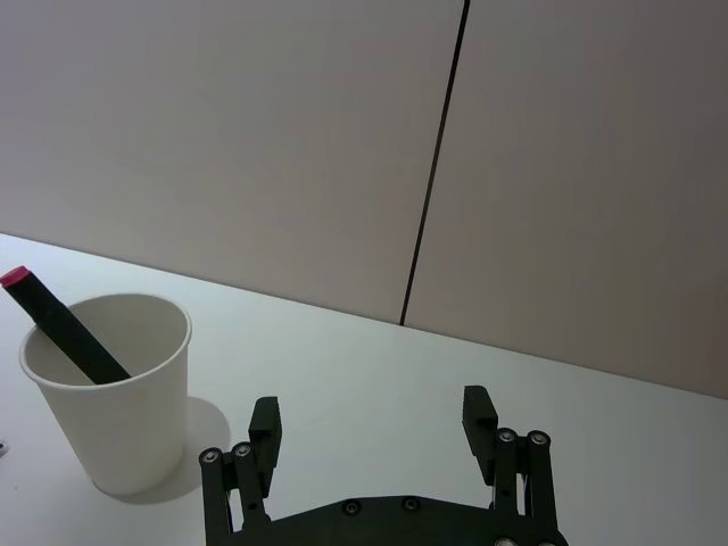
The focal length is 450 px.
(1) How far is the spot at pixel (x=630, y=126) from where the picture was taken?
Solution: It's 348 mm away.
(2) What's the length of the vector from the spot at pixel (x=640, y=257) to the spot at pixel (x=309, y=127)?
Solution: I'd say 322 mm.
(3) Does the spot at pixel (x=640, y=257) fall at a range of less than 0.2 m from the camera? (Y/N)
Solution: N
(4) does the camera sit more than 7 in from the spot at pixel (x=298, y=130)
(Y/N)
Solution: Y
